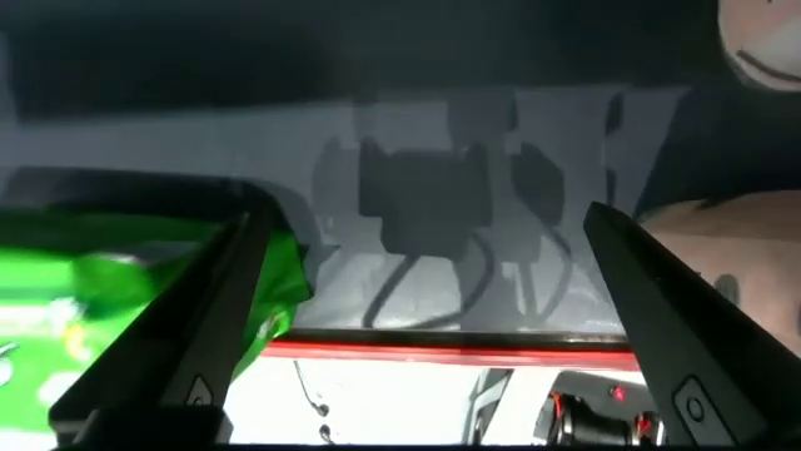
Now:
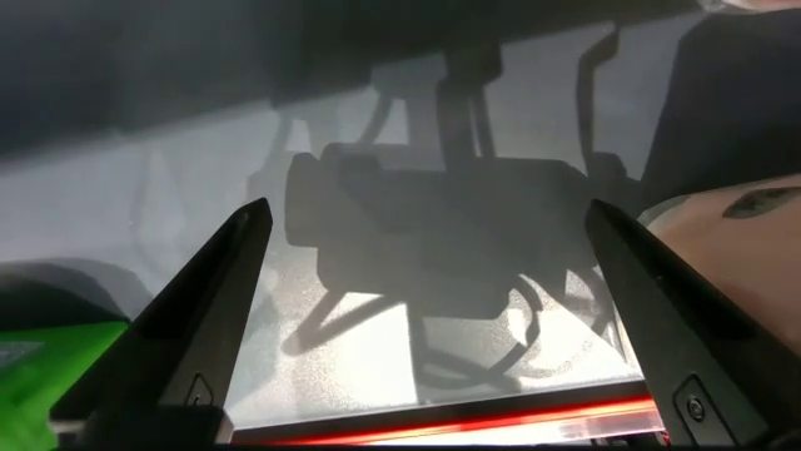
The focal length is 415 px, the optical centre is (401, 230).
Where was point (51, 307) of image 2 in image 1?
[238, 214]
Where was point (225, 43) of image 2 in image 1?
[416, 51]
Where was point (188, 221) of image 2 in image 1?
[360, 167]
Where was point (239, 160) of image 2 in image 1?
[407, 131]
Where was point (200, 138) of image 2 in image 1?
[383, 111]
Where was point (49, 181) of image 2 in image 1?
[265, 123]
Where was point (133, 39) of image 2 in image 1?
[351, 38]
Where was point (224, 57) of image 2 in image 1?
[413, 60]
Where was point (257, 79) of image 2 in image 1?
[432, 79]
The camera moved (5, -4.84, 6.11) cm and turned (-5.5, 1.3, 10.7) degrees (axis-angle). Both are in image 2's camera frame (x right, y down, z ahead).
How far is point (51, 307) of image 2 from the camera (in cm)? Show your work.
Match in image 1: (238, 214)
Lens distortion: small
Corrected for the turn = (238, 214) rotated by (5.5, -1.3, -10.7) degrees = (222, 206)
Disparity in x = 222 - 51 = 171 px
Pixels from centre = 222 - 401 = -179 px
Depth = (focal length · move right - pixels from centre · move ahead) / disparity = (415 · 5 - (-179) · 6.11) / 171 = (2075 - (-1093.69)) / 171 = 3168.69 / 171 = 18.5 cm
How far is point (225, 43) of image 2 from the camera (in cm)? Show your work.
Match in image 1: (416, 51)
Lens distortion: small
Corrected for the turn = (416, 51) rotated by (5.5, -1.3, -10.7) degrees = (368, 3)
Disparity in x = 368 - 225 = 143 px
Pixels from centre = 368 - 401 = -33 px
Depth = (focal length · move right - pixels from centre · move ahead) / disparity = (415 · 5 - (-33) · 6.11) / 143 = (2075 - (-201.63)) / 143 = 2276.63 / 143 = 15.9 cm
